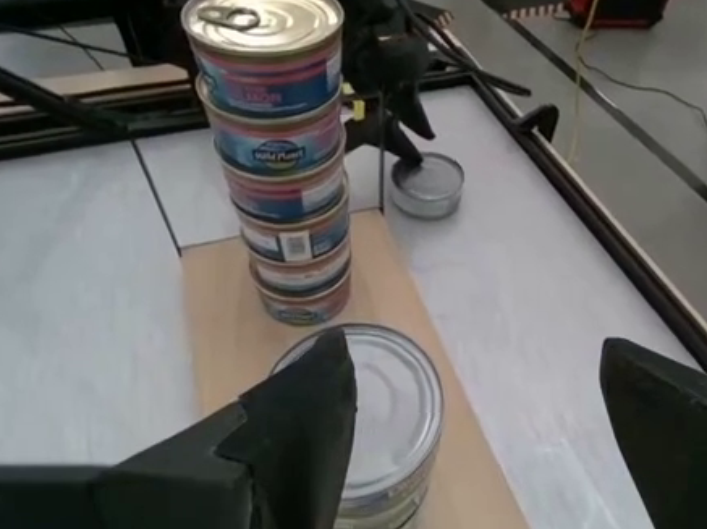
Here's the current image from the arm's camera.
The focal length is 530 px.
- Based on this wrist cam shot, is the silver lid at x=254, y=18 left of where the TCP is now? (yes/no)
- yes
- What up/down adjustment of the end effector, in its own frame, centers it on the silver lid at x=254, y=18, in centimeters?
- 8.3 cm up
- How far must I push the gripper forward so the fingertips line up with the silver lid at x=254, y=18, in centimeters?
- 22.6 cm
